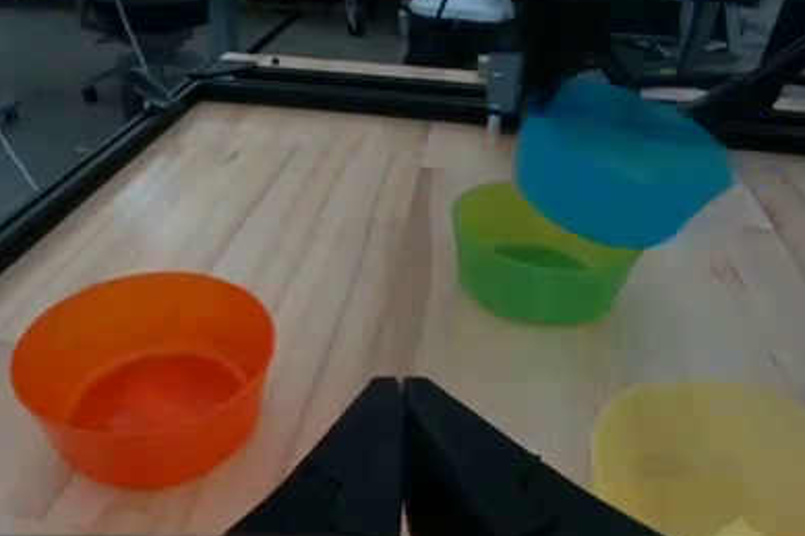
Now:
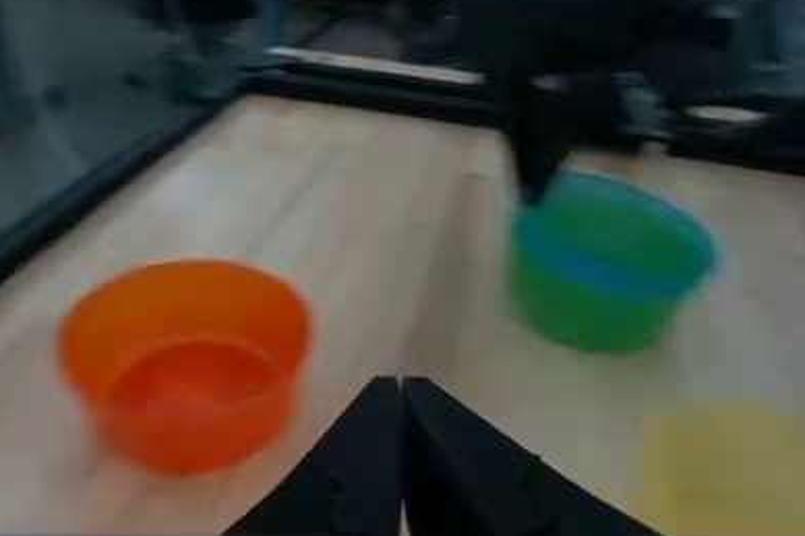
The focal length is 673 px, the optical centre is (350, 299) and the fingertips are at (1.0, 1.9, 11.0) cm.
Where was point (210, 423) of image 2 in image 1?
[176, 435]
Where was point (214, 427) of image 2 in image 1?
[180, 439]
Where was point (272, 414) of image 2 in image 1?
[238, 422]
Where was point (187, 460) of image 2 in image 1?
[154, 474]
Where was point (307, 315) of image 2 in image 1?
[268, 320]
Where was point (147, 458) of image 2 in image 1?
[112, 475]
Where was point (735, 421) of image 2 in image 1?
[689, 391]
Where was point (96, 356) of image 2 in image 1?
[56, 375]
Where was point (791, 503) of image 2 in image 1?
[753, 472]
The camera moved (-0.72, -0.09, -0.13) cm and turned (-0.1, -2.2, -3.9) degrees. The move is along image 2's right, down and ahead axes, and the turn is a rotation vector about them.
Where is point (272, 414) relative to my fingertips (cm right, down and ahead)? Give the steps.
In image 1: (238, 422)
Lens distortion: small
With the camera's turn undone = (238, 422) rotated by (0.1, 2.2, 3.9) degrees = (256, 413)
Disparity in x = 256 - 272 = -16 px
Pixels from centre = 256 - 350 = -94 px
Depth = (focal length * move right - pixels from centre * move ahead) / disparity = (673 * (-0.72) - (-94) * (-0.13)) / (-16) = (-484.56 - 12.22) / (-16) = -496.78 / (-16) = 31.0 cm
Right of the camera = (x - centre x) * depth / focal length = (272 - 350) * 31.0 / 673 = -3.6 cm
Down from the camera = (y - centre y) * depth / focal length = (414 - 299) * 31.0 / 673 = 5.3 cm
From the fingertips = (right, down, depth) - fingertips = (-3.6, 5.3, 31.0) - (1.0, 1.9, 11.0) = (-4.6, 3.4, 20.0) cm
Between the fingers? no
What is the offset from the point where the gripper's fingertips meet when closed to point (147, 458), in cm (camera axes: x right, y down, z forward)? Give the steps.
In image 1: (112, 475)
Lens distortion: small
With the camera's turn undone = (112, 475) rotated by (0.1, 2.2, 3.9) degrees = (130, 456)
Disparity in x = 130 - 147 = -17 px
Pixels from centre = 130 - 350 = -220 px
Depth = (focal length * move right - pixels from centre * move ahead) / disparity = (673 * (-0.72) - (-220) * (-0.13)) / (-17) = (-484.56 - 28.6) / (-17) = -513.16 / (-17) = 30.2 cm
Right of the camera = (x - centre x) * depth / focal length = (147 - 350) * 30.2 / 673 = -9.1 cm
Down from the camera = (y - centre y) * depth / focal length = (458 - 299) * 30.2 / 673 = 7.1 cm
From the fingertips = (right, down, depth) - fingertips = (-9.1, 7.1, 30.2) - (1.0, 1.9, 11.0) = (-10.1, 5.2, 19.2) cm
Between the fingers? no
